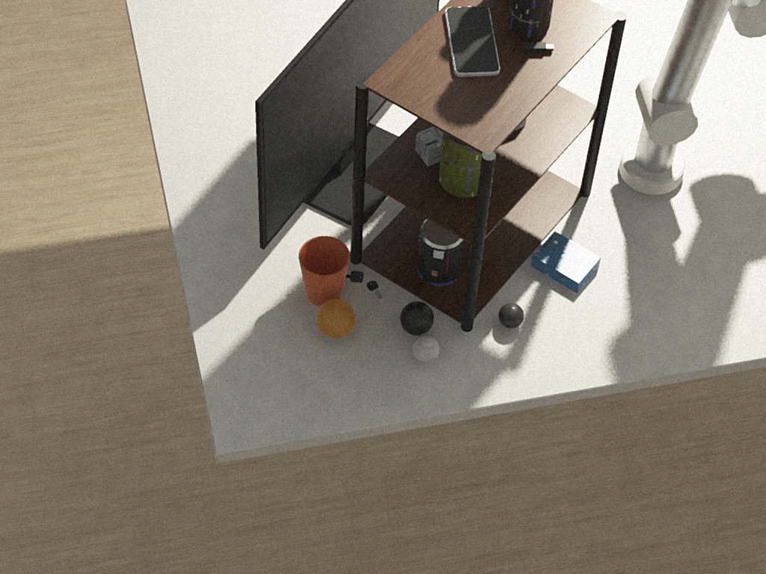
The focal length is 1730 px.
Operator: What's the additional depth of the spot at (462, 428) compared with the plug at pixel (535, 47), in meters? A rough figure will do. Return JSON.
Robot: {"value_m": 1.1}
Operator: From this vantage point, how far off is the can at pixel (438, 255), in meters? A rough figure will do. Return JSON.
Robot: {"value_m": 2.8}
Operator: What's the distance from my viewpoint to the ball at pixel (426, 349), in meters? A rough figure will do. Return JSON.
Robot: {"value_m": 2.8}
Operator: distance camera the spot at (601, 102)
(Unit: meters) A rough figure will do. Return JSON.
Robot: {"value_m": 2.9}
